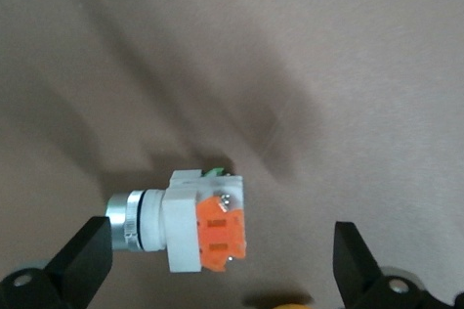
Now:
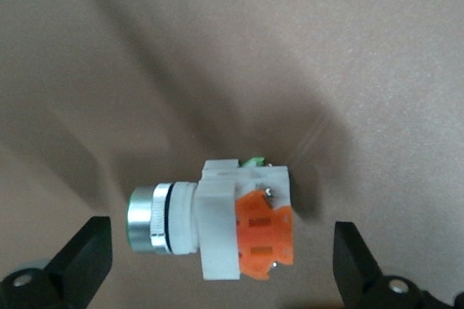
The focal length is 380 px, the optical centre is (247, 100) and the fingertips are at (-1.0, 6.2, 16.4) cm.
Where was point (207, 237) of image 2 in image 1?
[173, 236]
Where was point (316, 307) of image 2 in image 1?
[269, 296]
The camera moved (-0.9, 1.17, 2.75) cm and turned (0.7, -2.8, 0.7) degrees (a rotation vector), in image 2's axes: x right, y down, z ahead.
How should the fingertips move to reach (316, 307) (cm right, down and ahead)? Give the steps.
Same point in image 1: (269, 296)
Lens distortion: small
Corrected for the turn = (269, 296) rotated by (-0.7, 2.8, -0.7) degrees = (290, 302)
Disparity in x = 290 - 316 = -26 px
Pixels from centre = 290 - 247 = 43 px
Depth = (focal length * move right - pixels from centre * move ahead) / disparity = (380 * (-0.9) - 43 * 2.75) / (-26) = (-342 - 118.25) / (-26) = -460.25 / (-26) = 17.7 cm
Right of the camera ≈ 3.2 cm
Down from the camera ≈ 9.8 cm
Offset = (right, down, depth) - fingertips = (3.2, 9.8, 17.7) - (-1.0, 6.2, 16.4) = (4.2, 3.6, 1.3) cm
Would the fingertips close on that exact spot? no
